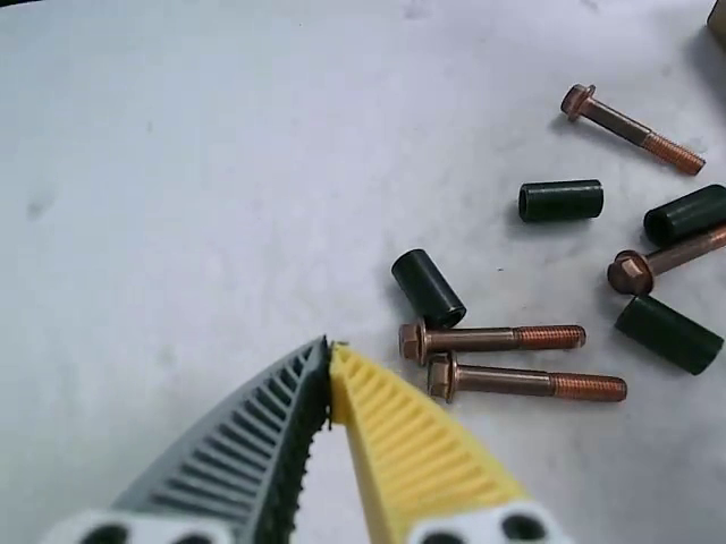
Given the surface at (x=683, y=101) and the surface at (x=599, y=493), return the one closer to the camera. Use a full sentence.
Between the surface at (x=599, y=493) and the surface at (x=683, y=101), the nearer to the camera turns out to be the surface at (x=599, y=493).
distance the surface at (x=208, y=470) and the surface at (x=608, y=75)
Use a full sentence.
The vector from the surface at (x=208, y=470) to the surface at (x=608, y=75) has a length of 29.4 cm.
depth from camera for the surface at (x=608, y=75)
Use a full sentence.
The camera's distance to the surface at (x=608, y=75) comes out to 28.5 cm.
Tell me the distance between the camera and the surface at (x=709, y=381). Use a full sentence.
The z-distance from the camera to the surface at (x=709, y=381) is 19.5 cm.
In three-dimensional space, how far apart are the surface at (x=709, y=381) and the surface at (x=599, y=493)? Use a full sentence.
distance from the surface at (x=709, y=381) to the surface at (x=599, y=493) is roughly 6.3 cm
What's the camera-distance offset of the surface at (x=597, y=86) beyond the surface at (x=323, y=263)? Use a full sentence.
The difference in camera distance, the surface at (x=597, y=86) minus the surface at (x=323, y=263), is 4.5 cm.
